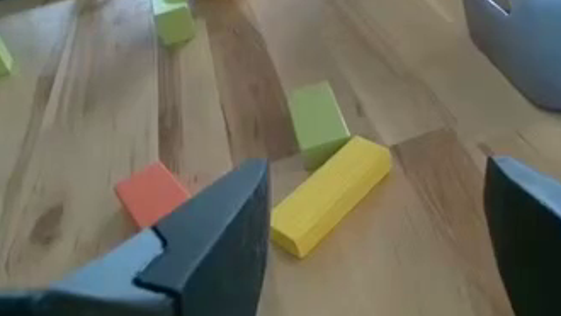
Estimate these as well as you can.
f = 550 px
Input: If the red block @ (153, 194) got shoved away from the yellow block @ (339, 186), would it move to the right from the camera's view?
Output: no
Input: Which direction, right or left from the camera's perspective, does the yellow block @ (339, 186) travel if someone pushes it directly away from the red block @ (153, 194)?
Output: right
